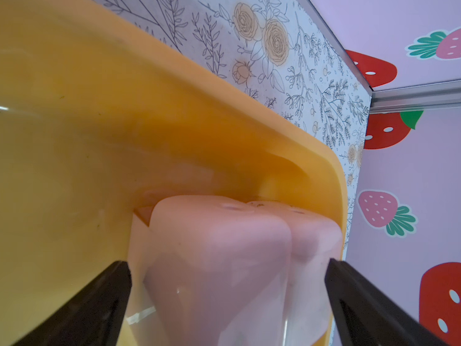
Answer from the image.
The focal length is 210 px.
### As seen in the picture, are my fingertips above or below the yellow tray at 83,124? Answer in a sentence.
In the picture, the fingertips are below the yellow tray at 83,124.

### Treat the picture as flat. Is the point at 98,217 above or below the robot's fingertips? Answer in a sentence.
The point at 98,217 appears above the robot's fingertips in the picture.

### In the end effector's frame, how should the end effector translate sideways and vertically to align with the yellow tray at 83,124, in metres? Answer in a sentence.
In the end effector's frame, pointing the fingers straight at the yellow tray at 83,124 calls for a shift of 0.07m to the left and 0.05m up.

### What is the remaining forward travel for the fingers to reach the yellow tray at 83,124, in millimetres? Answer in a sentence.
In the pointing direction, the distance still to close between the jaws and the yellow tray at 83,124 is 38mm.

